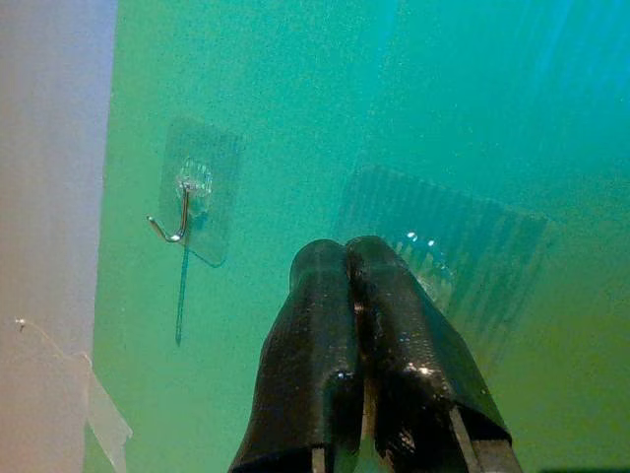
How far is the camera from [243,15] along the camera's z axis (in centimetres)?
14.3

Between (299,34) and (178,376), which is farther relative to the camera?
(178,376)

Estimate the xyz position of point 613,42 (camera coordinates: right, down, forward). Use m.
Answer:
(0.064, -0.041, 0.086)

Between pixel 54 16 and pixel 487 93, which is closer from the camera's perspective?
pixel 487 93

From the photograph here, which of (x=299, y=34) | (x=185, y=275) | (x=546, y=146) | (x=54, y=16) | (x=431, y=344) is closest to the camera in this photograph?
(x=431, y=344)

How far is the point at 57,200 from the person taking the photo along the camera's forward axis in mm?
285

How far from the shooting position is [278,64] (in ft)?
0.446

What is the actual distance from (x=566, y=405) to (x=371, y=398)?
67mm

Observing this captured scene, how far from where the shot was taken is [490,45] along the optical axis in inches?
3.86

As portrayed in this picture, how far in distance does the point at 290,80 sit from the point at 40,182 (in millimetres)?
271

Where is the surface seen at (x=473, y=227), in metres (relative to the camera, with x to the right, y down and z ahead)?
(0.043, -0.001, 0.107)

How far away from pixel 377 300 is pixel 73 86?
10.24 inches

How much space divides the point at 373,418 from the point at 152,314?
16.1 centimetres

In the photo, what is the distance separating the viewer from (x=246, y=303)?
0.155 metres

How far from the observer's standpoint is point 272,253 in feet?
0.478

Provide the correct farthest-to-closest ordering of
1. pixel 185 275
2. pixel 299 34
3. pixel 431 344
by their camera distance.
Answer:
pixel 185 275 → pixel 299 34 → pixel 431 344

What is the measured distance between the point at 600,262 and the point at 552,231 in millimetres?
12

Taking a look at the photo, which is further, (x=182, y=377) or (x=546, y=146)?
(x=182, y=377)

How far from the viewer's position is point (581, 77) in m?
0.090

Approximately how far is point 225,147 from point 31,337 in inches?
12.96

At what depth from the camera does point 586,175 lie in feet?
0.302

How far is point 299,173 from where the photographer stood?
134 millimetres

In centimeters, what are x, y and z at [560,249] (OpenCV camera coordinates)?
(6.0, 0.4, 9.7)
